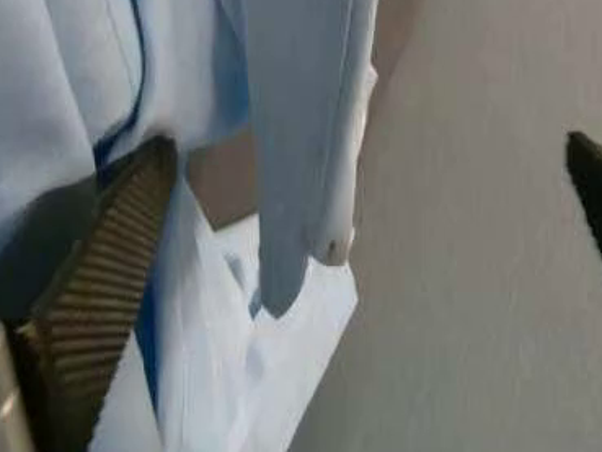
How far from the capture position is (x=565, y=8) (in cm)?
43.5

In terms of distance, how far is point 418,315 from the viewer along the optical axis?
381 mm

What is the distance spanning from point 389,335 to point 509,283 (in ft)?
0.296

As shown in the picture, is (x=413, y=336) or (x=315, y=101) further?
(x=413, y=336)

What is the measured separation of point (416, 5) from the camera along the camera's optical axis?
1.482 feet

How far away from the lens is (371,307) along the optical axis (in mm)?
392

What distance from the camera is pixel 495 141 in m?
0.411

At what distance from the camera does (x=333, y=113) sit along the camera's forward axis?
13.1 centimetres

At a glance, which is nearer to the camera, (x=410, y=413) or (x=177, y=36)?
(x=177, y=36)

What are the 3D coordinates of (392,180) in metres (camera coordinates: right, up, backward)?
(0.074, 0.028, -0.422)

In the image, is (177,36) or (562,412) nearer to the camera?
(177,36)

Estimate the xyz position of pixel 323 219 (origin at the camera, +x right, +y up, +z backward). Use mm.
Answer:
(6, 1, -139)

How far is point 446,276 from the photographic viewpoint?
386 millimetres

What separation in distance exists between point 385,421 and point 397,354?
3.5 centimetres

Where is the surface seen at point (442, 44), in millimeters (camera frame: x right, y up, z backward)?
(125, 119, -451)

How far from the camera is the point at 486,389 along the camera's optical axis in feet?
1.165

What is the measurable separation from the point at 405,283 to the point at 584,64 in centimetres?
20.3

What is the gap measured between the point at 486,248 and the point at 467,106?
96 mm

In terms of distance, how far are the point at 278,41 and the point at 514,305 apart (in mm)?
293

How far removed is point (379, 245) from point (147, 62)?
0.299 m

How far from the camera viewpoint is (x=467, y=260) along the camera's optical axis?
38.6 centimetres
